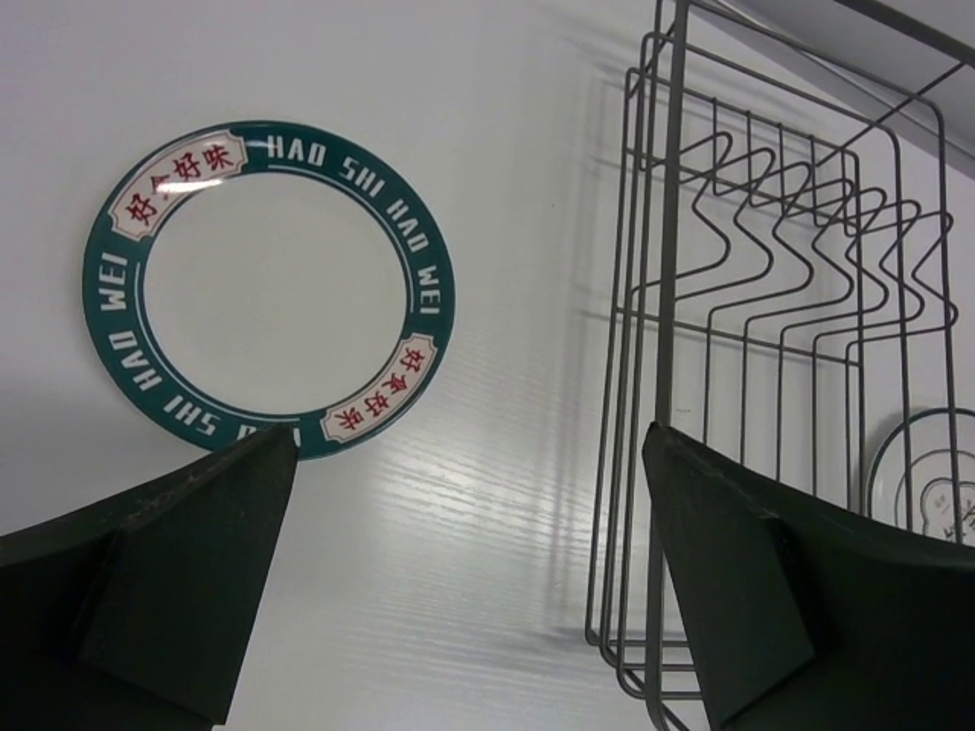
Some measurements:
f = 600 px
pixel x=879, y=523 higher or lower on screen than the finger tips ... lower
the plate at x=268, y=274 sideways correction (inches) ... 4.4 left
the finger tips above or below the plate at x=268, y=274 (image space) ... below
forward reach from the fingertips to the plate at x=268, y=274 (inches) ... 6.3
